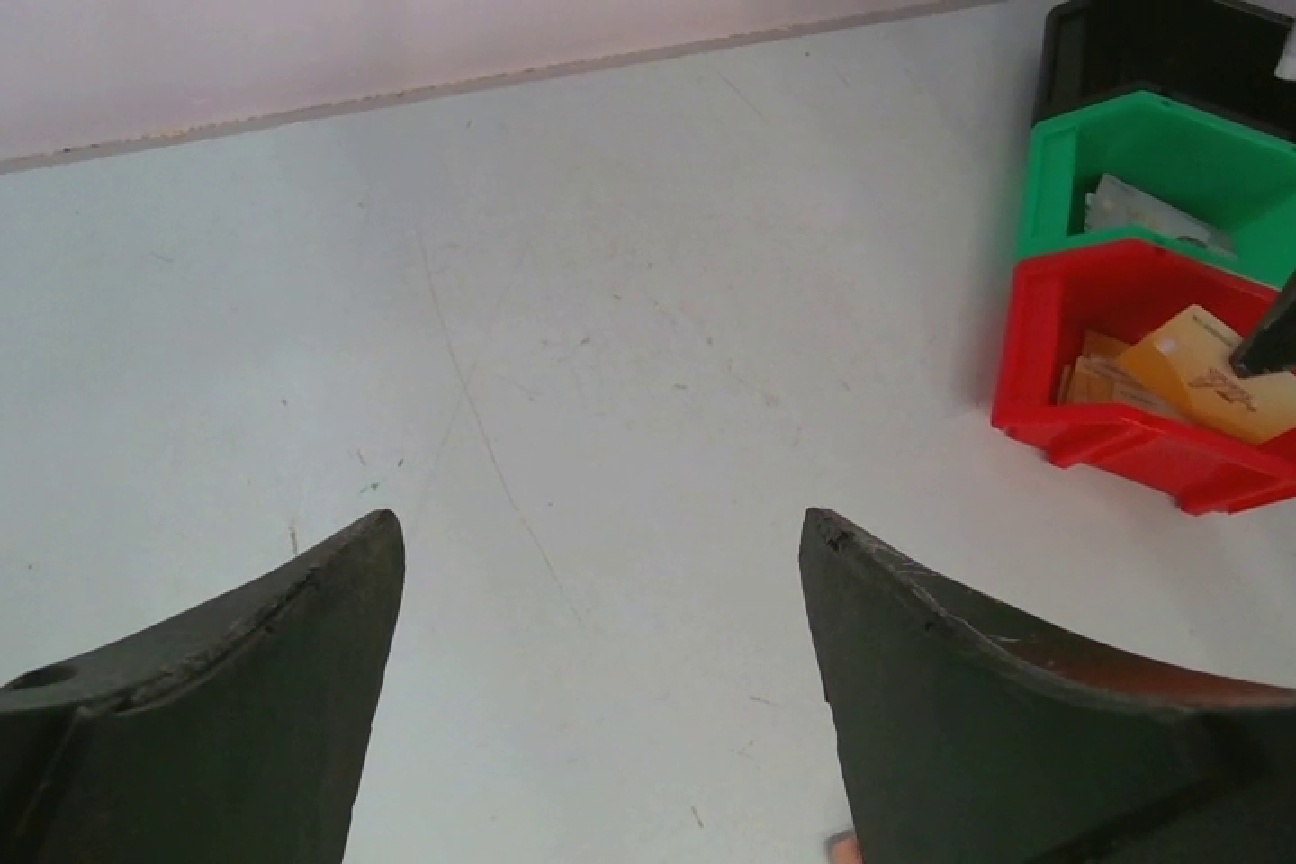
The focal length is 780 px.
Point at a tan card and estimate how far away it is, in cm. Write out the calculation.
Position in the image: (1259, 405)
Edge pixels: (1153, 333), (1287, 430)
Size in pixels = sqrt((1287 - 1153)**2 + (430 - 333)**2) = 165 px
True size ~ 8.6 cm
Depth = focal length * true size / size in pixels = 780 * 8.6 / 165 = 40.7 cm
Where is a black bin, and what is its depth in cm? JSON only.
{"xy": [1190, 49], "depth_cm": 56.7}
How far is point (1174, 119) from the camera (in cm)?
49.7
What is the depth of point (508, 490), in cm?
43.1
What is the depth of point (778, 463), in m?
0.458
